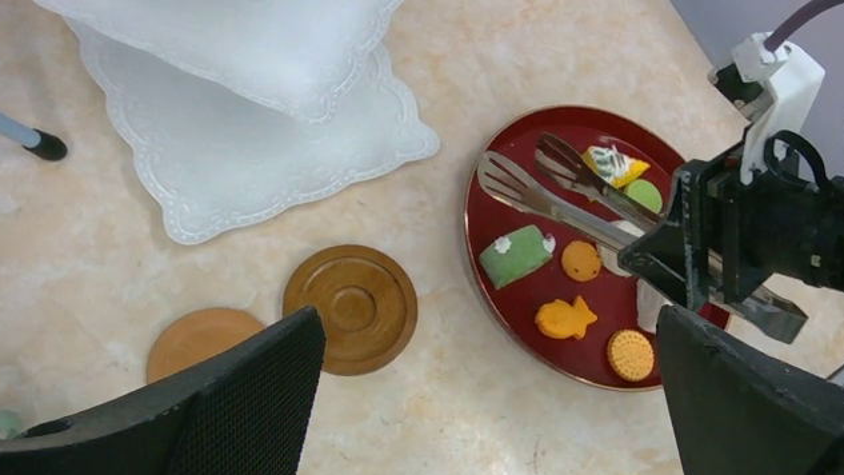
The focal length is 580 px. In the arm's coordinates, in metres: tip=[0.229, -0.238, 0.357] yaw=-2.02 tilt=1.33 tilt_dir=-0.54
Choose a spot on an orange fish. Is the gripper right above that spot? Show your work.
Orange fish: at (564, 319)
Spot straight below the gripper: (338, 453)
Offset right in the picture ≈ 0.185 m
Offset up in the picture ≈ 0.121 m
Picture right, in the arm's axes = (cos(yaw), sin(yaw)) = (cos(-2.02), sin(-2.02)) = (-0.434, -0.901)
Picture up, in the arm's axes = (-sin(yaw), cos(yaw)) = (0.901, -0.434)
Move = offset right × picture right + offset up × picture up = 0.185 × (-0.434, -0.901) + 0.121 × (0.901, -0.434) = (0.029, -0.219) m
Goal = tip + move = (0.229, -0.238) + (0.029, -0.219) = (0.258, -0.457) m
Distance to move = √(0.029² + (-0.219)²) = 0.221 m
Lined up (within 0.02 m)? 0.221 ≥ 0.02, so no
